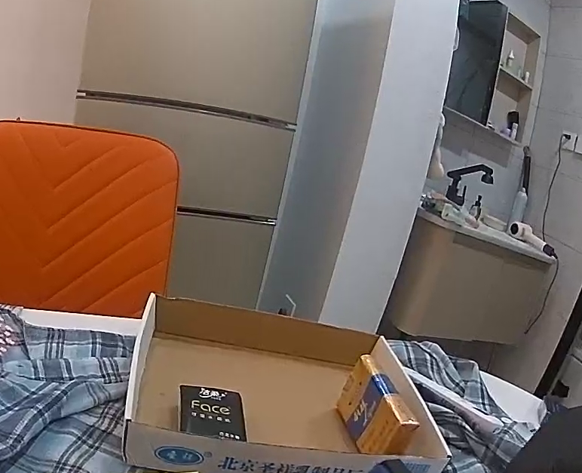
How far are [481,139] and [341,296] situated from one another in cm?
114.4

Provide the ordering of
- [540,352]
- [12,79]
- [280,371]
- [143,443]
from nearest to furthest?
[143,443], [280,371], [12,79], [540,352]

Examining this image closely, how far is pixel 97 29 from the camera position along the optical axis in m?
0.896

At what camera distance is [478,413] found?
403 mm

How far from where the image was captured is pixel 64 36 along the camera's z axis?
1295 millimetres

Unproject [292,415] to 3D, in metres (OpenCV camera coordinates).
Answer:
(0.005, 0.147, 0.367)

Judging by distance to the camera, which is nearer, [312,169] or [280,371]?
[280,371]

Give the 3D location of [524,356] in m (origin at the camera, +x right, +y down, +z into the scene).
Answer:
(1.154, 0.497, 1.985)

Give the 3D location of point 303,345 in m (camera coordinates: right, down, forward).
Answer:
(0.014, 0.109, 0.462)

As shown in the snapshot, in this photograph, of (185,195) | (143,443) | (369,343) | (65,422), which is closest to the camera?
(143,443)

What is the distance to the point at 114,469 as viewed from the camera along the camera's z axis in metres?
0.256

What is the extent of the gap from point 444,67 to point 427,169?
331 millimetres

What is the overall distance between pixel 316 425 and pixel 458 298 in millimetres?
1386

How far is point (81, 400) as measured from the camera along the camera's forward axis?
301mm

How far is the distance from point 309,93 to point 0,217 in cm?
131.2

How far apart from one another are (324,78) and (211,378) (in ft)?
4.590

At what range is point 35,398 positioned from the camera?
0.268m

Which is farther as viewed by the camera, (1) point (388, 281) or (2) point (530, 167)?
(2) point (530, 167)

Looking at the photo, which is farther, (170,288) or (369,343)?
(170,288)

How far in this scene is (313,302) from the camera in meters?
1.486

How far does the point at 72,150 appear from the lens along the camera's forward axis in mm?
600

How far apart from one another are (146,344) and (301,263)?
1.235m

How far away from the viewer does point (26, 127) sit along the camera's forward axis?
1.950ft
